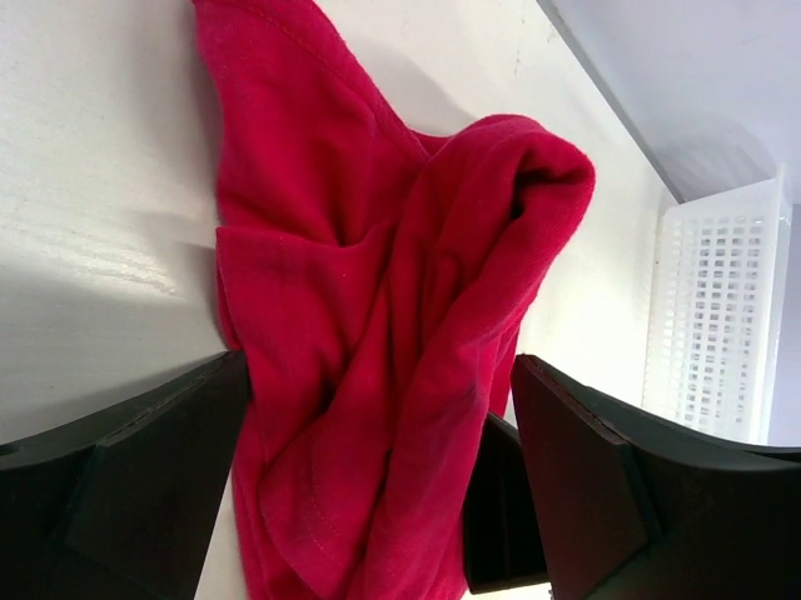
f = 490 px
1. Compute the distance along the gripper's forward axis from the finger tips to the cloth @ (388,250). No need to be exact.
3 cm
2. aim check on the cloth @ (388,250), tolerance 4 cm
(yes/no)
yes
